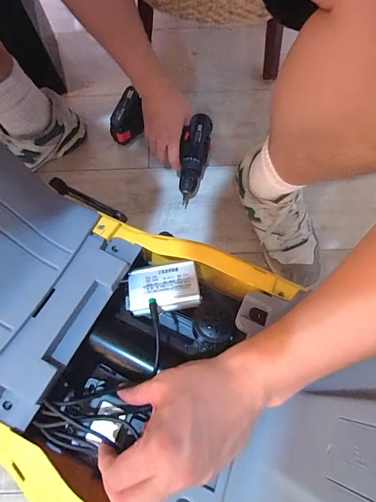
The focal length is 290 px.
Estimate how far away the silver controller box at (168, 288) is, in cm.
35.1
